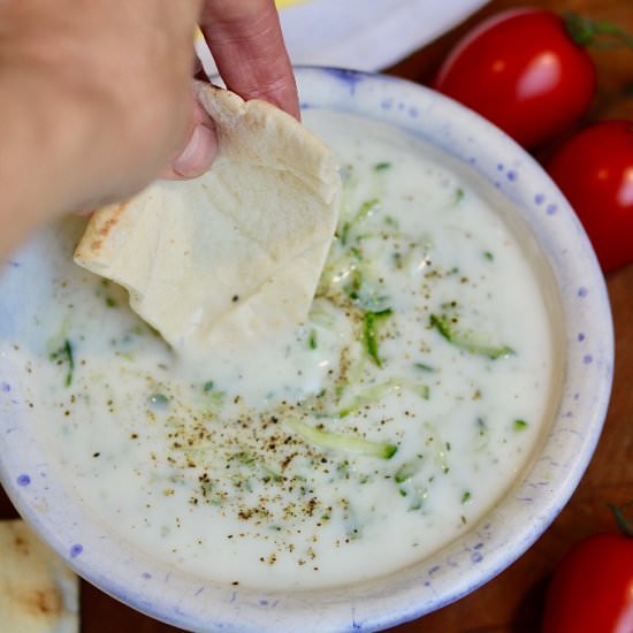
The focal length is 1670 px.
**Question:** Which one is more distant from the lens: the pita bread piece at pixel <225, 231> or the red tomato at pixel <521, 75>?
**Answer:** The red tomato

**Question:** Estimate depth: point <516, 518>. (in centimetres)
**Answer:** 38 centimetres

